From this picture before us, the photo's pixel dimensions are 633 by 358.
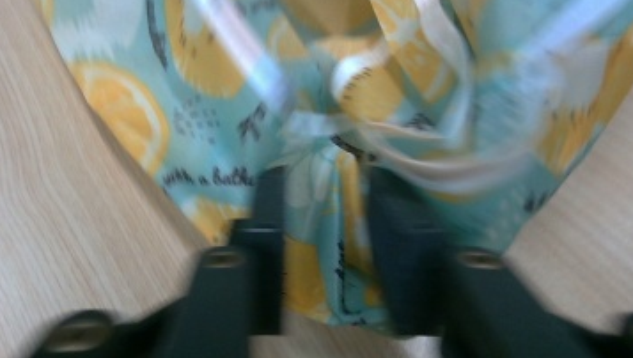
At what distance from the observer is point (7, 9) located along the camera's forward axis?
0.502 ft

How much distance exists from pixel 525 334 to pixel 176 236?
0.10 meters

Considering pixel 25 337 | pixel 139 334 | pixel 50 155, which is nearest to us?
pixel 139 334

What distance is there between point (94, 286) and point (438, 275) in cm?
9.8

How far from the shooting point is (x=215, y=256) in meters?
0.07

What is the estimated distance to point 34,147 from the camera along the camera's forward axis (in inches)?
5.08

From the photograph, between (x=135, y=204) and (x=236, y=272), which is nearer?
(x=236, y=272)

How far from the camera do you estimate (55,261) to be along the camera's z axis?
0.11 m

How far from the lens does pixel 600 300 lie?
12.0 cm

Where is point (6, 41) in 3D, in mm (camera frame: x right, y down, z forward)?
(-126, -56, 147)

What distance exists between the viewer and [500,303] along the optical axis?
0.197ft

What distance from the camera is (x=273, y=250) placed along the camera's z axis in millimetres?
75

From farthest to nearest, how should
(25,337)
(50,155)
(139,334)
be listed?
1. (50,155)
2. (25,337)
3. (139,334)

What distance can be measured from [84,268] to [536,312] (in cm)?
11.7

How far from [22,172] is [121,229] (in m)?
0.04

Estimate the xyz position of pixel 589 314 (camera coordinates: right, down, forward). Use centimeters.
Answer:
(8.0, 4.0, 11.9)

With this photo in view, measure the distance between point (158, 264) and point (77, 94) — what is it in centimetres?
7.2

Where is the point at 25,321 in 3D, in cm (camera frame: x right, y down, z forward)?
(-8.5, 4.2, 10.8)

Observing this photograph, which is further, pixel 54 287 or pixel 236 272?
pixel 54 287

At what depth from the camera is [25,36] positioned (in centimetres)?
14.8

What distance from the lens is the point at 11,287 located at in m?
0.11

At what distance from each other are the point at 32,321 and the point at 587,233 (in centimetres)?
17.4

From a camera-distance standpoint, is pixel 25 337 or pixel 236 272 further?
pixel 25 337
